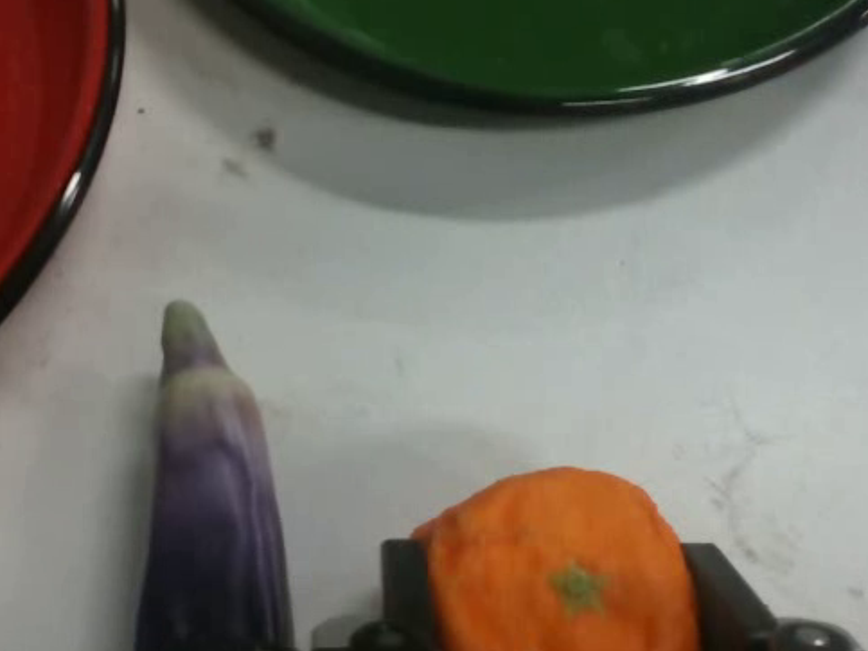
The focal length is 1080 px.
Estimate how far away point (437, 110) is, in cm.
27.3
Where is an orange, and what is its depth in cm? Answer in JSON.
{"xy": [566, 610], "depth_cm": 15.6}
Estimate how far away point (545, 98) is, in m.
0.24
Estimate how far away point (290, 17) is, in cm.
25.1
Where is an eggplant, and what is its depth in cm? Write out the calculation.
Pixel: (211, 511)
Edge pixels: (152, 517), (281, 528)
Apparent size = sqrt((281 - 152)**2 + (528 - 517)**2) = 129 px
True size ~ 2.4 cm
Distance from the camera = focal length * true size / apparent size = 1080 * 2.4 / 129 = 20.1 cm
